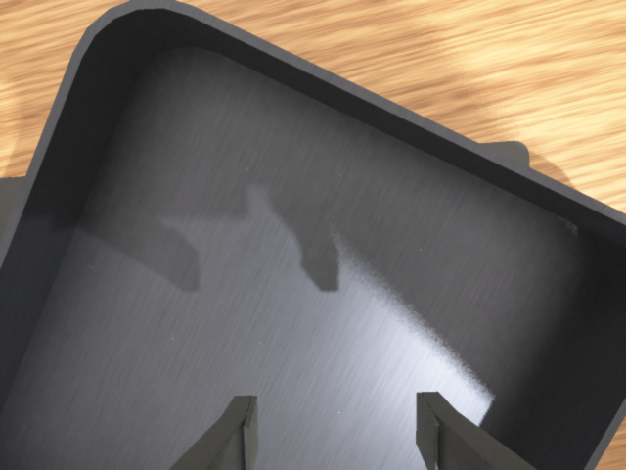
Prompt: What distance lies between point <150, 366> and the tips of the gripper? Give it in cm. A rough figure will do. Tell me briefly.
Response: 14 cm away.

Prompt: Quick check: the bin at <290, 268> or point <176, 338>, which is closer to the claw? Answer in a sentence.
Response: The closer one is the bin.

Prompt: Are the gripper fingertips closer than 30 cm to point <355, 182>? True or false?
Response: true

